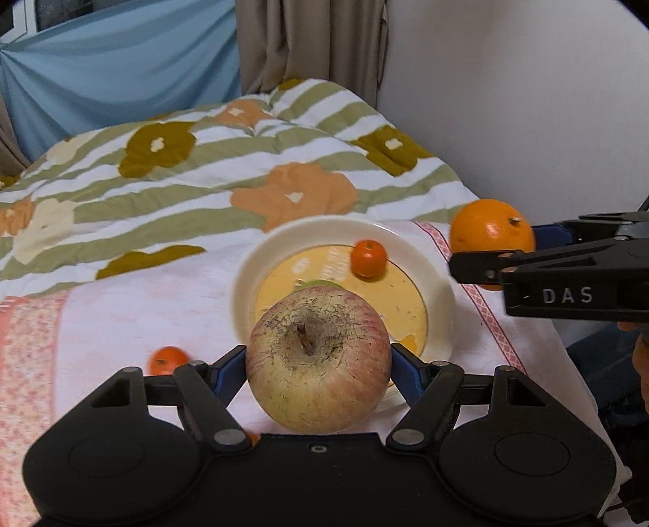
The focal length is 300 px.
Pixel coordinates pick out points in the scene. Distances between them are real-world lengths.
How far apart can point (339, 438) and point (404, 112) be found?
132.5cm

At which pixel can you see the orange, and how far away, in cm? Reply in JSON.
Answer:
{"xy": [490, 233], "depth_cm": 15.2}

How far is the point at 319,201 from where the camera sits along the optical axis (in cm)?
64.1

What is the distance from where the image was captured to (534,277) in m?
0.091

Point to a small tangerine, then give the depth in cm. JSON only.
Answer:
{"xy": [368, 258], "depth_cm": 27.9}

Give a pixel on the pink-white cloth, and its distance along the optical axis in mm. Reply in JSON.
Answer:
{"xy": [133, 299], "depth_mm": 270}

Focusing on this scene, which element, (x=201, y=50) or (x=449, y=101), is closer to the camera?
(x=449, y=101)

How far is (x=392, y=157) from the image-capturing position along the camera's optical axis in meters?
0.774

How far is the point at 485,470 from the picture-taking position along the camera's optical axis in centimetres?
4.5

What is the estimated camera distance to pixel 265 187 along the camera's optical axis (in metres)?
0.671

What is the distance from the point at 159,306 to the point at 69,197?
0.710m

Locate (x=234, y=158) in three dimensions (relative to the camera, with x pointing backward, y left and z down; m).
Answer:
(-0.690, 0.210, -0.309)

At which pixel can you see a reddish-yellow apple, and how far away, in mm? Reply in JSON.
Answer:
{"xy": [318, 358], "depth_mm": 119}

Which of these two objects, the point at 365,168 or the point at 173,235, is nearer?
the point at 173,235

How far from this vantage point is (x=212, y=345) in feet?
0.817

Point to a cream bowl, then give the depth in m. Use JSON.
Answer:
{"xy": [442, 292], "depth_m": 0.264}

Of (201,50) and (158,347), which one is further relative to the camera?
(201,50)

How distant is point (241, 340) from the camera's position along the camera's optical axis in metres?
0.220

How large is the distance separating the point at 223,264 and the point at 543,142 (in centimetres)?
84.2

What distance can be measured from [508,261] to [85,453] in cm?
16.8

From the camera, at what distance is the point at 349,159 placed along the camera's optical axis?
71.9 cm

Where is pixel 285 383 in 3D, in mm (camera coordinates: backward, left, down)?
(-116, 13, 41)
